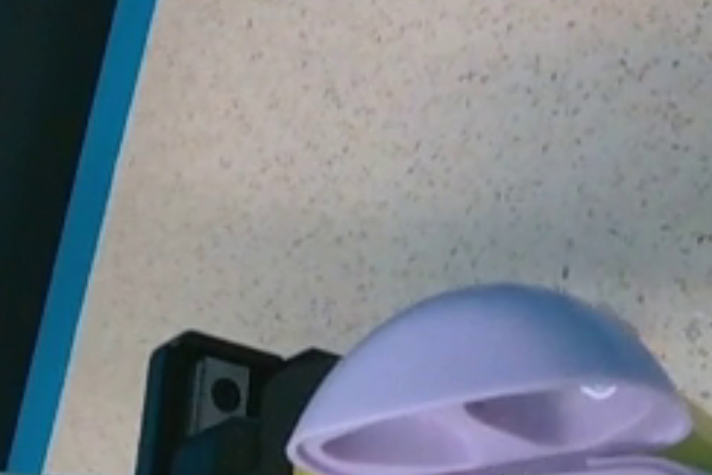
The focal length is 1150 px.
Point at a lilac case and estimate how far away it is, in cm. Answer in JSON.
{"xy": [520, 385], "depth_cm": 11.7}
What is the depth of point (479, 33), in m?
0.53
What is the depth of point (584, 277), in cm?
44.6
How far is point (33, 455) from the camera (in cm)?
75.5
